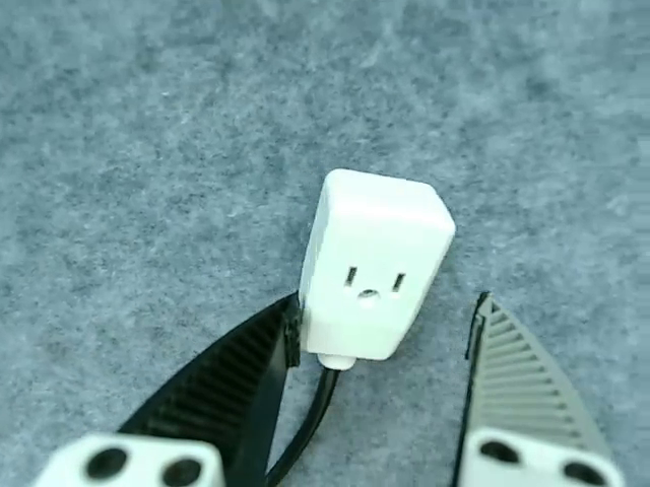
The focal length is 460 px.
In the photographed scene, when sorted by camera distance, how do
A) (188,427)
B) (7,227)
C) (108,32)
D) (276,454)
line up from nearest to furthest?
(188,427)
(108,32)
(7,227)
(276,454)

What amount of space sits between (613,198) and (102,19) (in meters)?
0.138

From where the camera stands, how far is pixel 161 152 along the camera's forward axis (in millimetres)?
122

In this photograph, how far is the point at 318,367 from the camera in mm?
150

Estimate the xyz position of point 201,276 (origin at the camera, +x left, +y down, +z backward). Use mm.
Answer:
(37, 10, -137)

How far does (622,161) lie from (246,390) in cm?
11.0

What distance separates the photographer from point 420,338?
0.474 feet

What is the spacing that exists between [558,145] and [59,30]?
12.7 centimetres

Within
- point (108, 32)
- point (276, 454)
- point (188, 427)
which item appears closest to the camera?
point (188, 427)

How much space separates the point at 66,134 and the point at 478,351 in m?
0.115

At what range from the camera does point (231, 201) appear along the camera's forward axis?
127 mm

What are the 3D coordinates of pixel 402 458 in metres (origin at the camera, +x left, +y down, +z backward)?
(-0.028, 0.077, -0.166)

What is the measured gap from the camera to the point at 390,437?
0.162 metres

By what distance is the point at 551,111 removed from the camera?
116 mm

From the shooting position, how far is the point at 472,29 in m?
0.108

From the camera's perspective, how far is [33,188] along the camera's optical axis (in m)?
0.126

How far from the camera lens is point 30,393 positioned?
156 millimetres

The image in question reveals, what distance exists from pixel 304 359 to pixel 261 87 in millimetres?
84

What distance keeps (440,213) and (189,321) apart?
8.5 centimetres

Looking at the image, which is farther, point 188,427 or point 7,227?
point 7,227

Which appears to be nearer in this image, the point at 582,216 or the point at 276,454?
the point at 582,216

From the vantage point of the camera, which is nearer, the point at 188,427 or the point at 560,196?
the point at 188,427

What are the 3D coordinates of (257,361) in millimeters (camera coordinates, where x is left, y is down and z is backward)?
(15, 26, -102)
